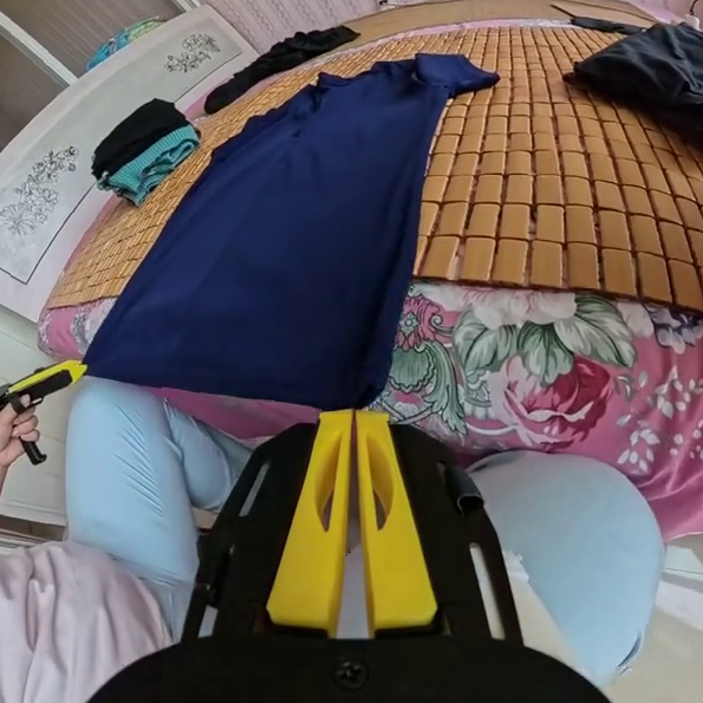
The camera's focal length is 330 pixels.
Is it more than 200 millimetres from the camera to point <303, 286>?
yes
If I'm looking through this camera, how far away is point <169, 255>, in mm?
The camera is 499 millimetres from point <169, 255>.
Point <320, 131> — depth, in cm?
It's roughly 48.7 centimetres from the lens.
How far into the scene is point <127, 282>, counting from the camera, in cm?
Point <127, 282> sits about 55.7 centimetres away.
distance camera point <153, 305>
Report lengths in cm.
I'd say 44.8 centimetres.
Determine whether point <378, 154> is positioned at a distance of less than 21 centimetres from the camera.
no
